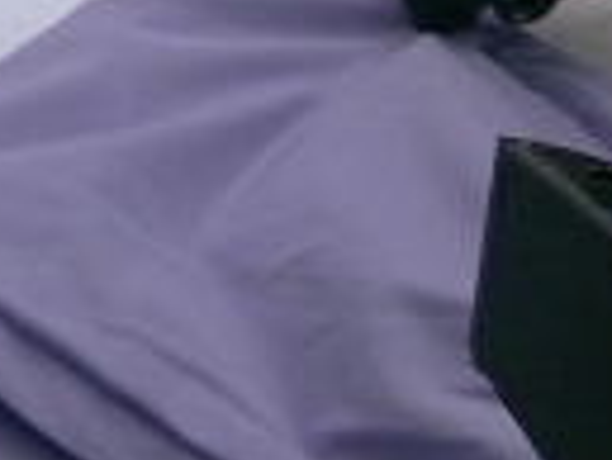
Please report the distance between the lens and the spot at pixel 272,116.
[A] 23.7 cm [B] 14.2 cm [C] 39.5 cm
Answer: A
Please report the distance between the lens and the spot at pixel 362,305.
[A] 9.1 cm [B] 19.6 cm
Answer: B
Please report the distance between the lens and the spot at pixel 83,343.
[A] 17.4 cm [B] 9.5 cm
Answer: A
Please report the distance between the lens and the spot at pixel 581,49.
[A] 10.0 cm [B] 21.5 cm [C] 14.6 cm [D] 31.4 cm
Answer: D
